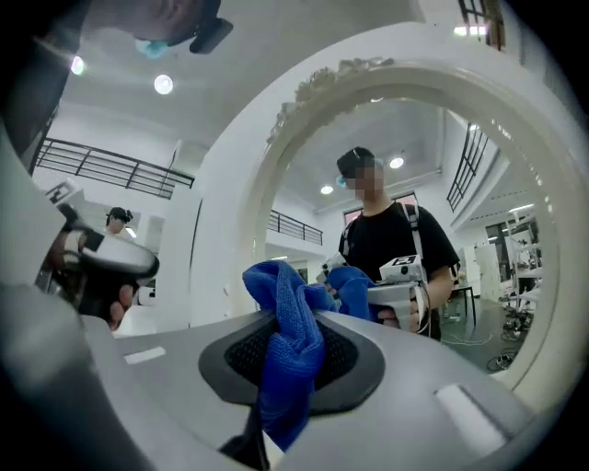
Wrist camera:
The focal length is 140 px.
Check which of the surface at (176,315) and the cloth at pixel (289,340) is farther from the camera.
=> That's the surface at (176,315).
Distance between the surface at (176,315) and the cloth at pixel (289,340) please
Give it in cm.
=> About 120.7 cm.
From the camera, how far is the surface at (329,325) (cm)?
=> 7.7 cm from the camera.
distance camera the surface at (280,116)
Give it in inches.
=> Its depth is about 10.2 in.
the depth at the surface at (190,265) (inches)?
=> Looks like 36.6 in.
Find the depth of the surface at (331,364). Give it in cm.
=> I'd say 6.6 cm.
